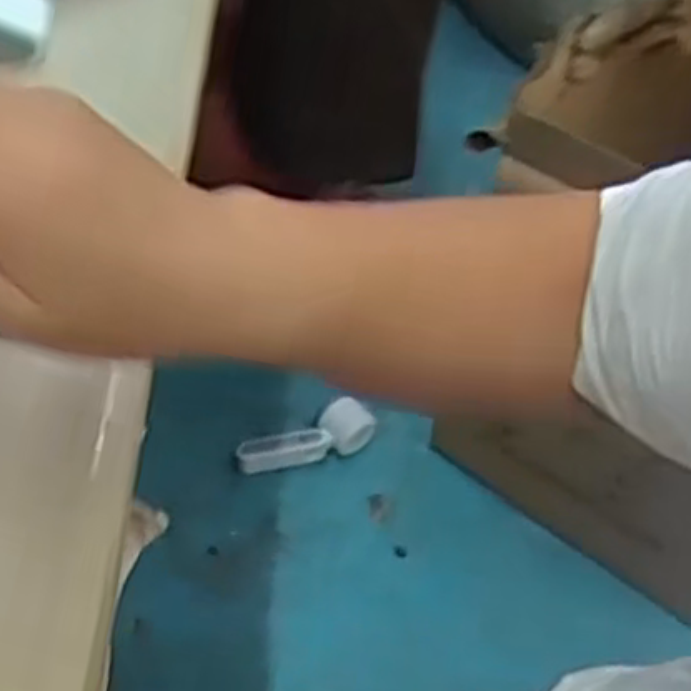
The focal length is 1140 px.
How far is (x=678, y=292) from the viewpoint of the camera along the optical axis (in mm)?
338

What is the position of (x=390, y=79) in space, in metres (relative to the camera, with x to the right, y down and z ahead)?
(0.049, -0.309, 1.344)

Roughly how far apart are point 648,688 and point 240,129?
97.4cm

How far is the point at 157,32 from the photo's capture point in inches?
25.97

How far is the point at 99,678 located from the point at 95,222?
10.03 inches

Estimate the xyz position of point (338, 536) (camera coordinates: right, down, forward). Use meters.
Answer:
(-0.009, 0.216, 1.290)

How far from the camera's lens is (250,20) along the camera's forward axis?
1165 millimetres

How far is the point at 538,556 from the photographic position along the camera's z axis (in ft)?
4.254

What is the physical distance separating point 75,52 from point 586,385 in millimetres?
371

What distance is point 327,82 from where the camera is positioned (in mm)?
1289

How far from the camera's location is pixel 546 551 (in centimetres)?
129.8

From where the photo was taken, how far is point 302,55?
1235 mm

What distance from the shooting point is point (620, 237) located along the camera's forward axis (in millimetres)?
390

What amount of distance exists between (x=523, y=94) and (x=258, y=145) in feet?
1.347

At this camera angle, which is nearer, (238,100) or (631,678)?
(631,678)

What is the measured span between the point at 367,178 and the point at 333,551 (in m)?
0.489

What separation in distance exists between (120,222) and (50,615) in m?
0.240

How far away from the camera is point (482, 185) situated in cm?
160.3

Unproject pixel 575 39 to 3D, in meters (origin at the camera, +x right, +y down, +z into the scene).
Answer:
(0.202, -0.274, 1.062)
